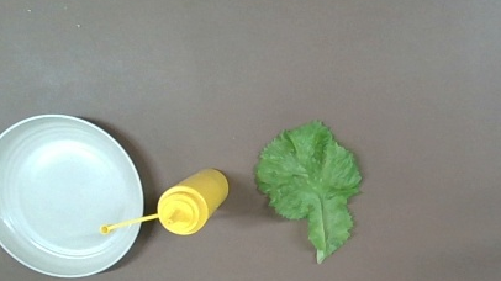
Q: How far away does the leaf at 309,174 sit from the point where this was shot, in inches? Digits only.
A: 22.3
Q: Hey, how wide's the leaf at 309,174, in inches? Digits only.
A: 5.6
